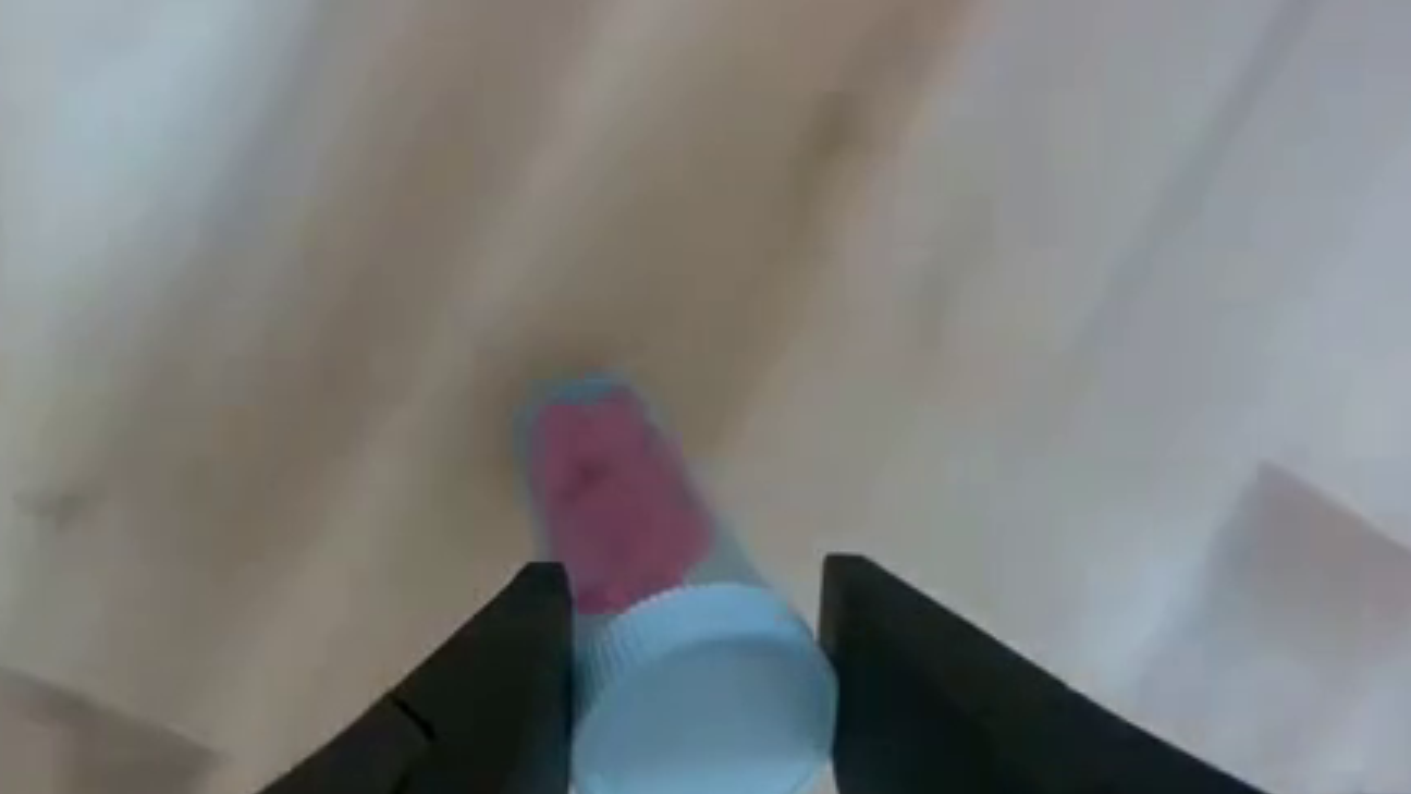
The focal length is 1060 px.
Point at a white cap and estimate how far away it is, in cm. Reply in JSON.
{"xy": [703, 674], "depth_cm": 9.0}
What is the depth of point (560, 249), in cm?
14.5
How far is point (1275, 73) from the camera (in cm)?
16.0
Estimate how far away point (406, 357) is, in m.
0.145
